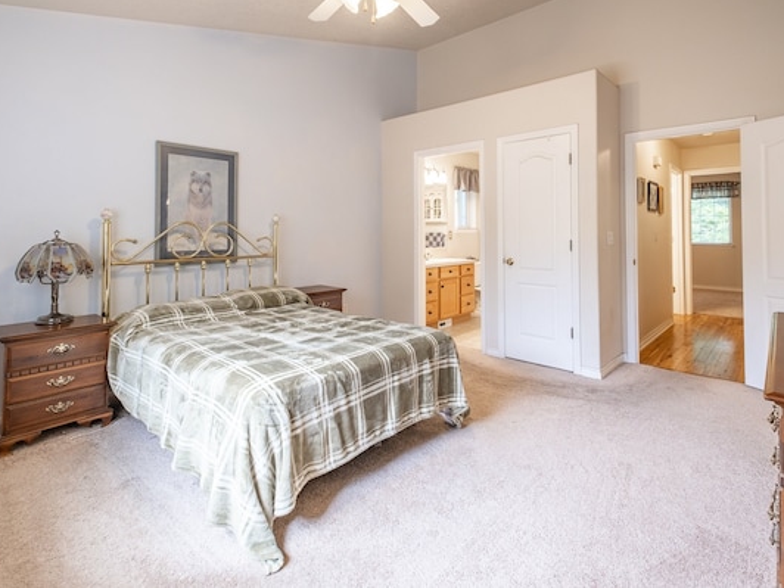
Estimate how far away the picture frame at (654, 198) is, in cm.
496.3
